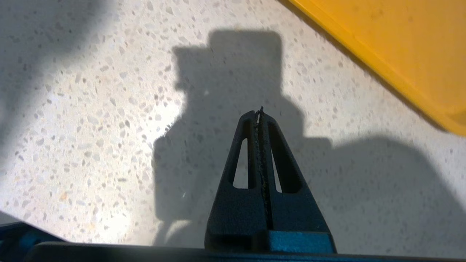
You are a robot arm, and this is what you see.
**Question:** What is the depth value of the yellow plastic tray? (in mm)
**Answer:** 162 mm

